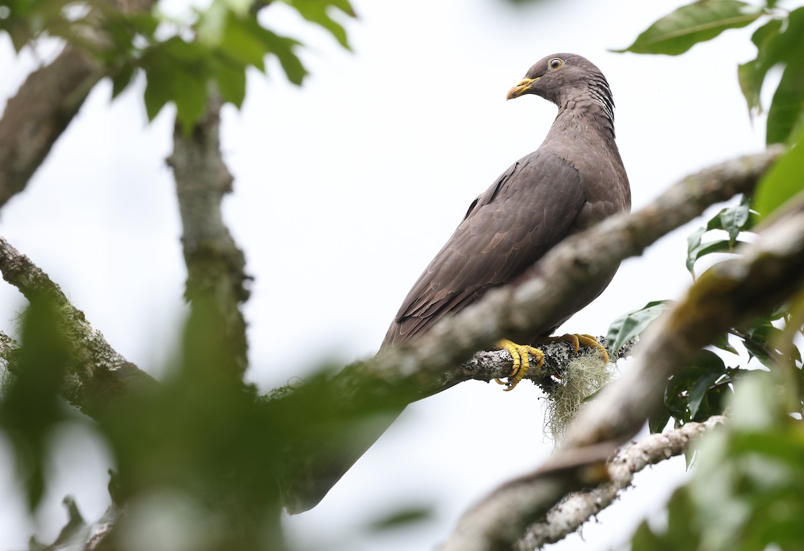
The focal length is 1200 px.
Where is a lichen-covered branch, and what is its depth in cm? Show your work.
Location: (212, 235)
Edge pixels: (212, 96), (233, 375)
Size in the image = √((233 − 212)² + (375 − 96)²) = 280 px
Actual size ≈ 20.6 cm
Depth = focal length × actual size / size in the image = 1200 × 20.6 / 280 = 88.3 cm
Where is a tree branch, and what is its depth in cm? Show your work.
Location: (510, 320)
Edge pixels: (289, 468), (779, 147)
Size in the image = √((779 − 289)² + (468 − 147)²) = 586 px
Actual size ≈ 37.6 cm
Depth = focal length × actual size / size in the image = 1200 × 37.6 / 586 = 77.0 cm
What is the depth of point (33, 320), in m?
0.692
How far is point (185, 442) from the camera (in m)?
0.699
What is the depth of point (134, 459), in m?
0.698
